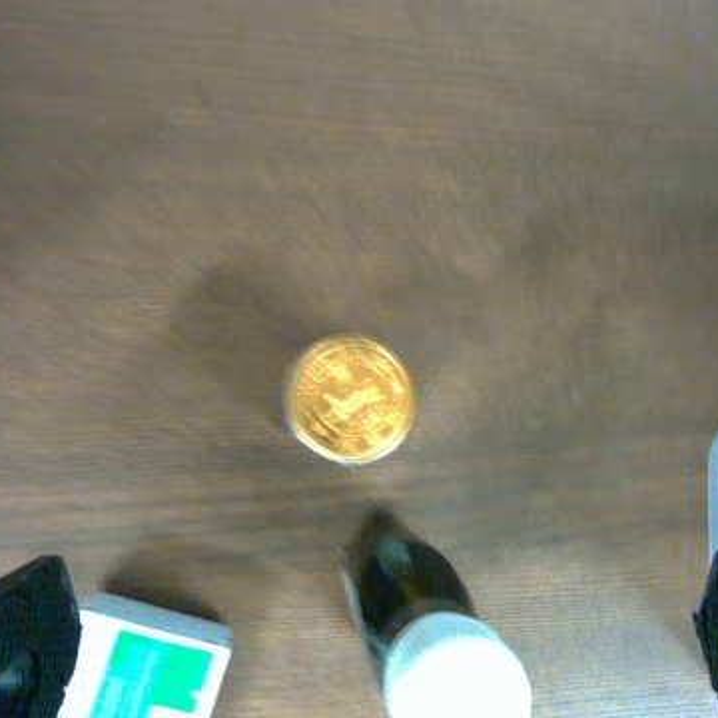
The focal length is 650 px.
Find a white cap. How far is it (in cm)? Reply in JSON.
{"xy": [453, 669], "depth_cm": 14.1}
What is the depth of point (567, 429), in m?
0.268
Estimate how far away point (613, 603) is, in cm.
26.1
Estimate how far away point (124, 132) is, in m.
0.259
